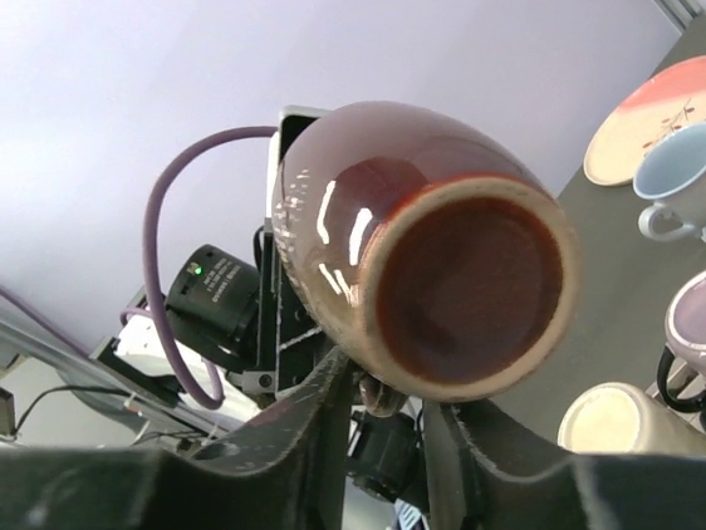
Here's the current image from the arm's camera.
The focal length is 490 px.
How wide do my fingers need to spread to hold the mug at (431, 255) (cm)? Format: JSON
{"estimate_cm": 5}
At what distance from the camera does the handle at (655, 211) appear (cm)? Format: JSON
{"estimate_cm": 45}
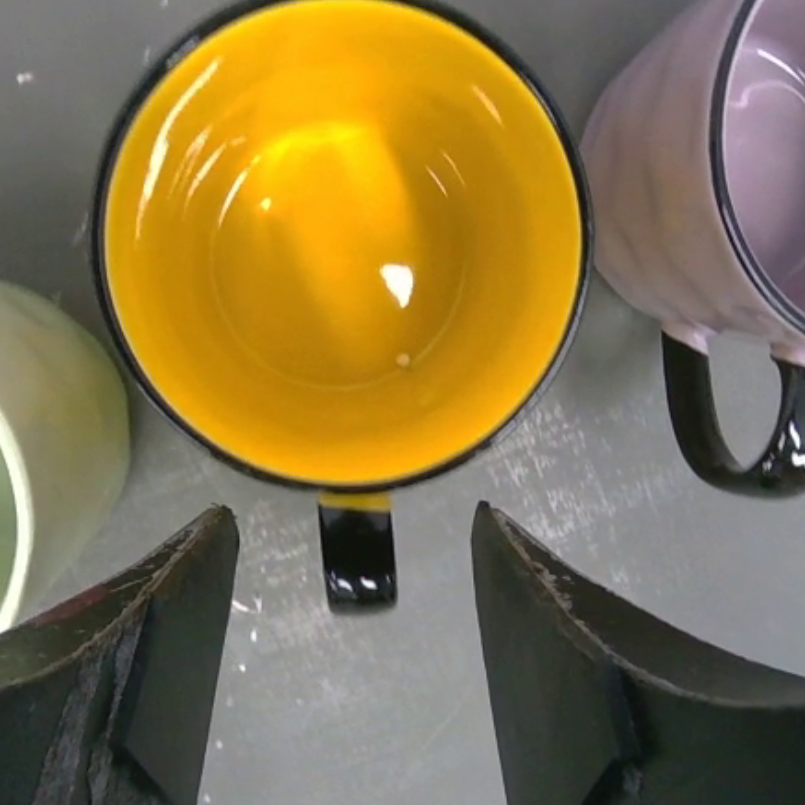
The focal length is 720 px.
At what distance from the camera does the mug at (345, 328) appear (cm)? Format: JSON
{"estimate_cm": 17}
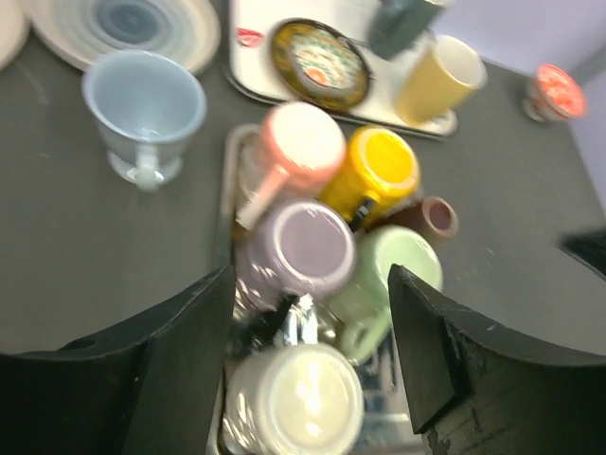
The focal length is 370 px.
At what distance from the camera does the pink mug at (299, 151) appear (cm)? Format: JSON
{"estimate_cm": 33}
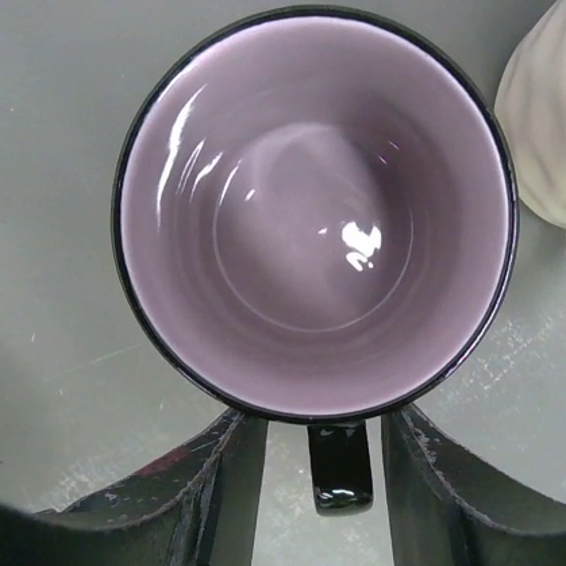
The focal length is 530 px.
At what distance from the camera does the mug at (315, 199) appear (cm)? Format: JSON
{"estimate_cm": 15}
